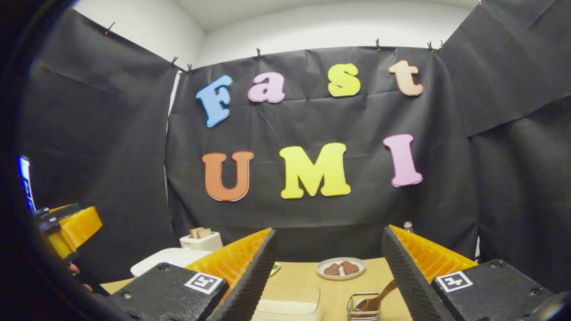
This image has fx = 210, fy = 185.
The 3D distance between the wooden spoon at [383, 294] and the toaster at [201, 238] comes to 77.6 cm.
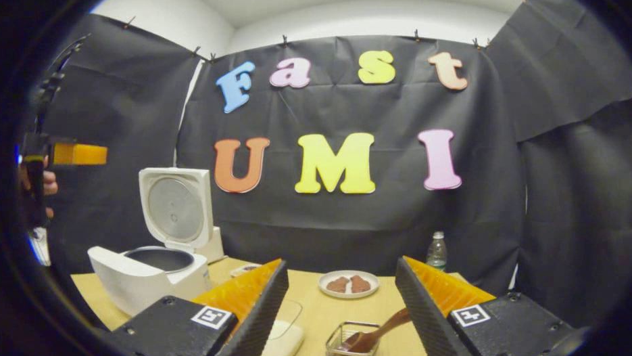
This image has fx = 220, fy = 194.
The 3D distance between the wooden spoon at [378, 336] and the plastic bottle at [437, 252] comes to 37.7 cm.
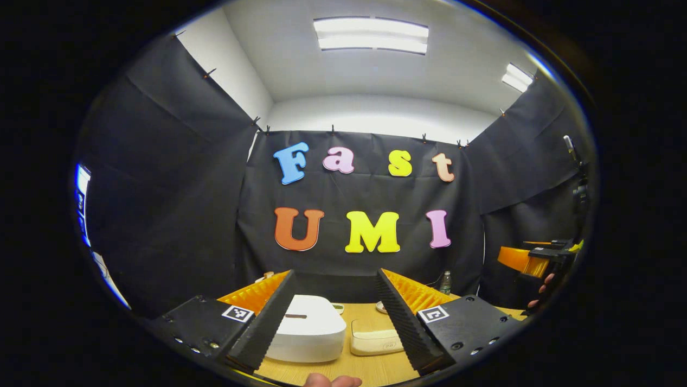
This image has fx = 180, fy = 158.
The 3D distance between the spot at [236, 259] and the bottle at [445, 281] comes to 115.1 cm.
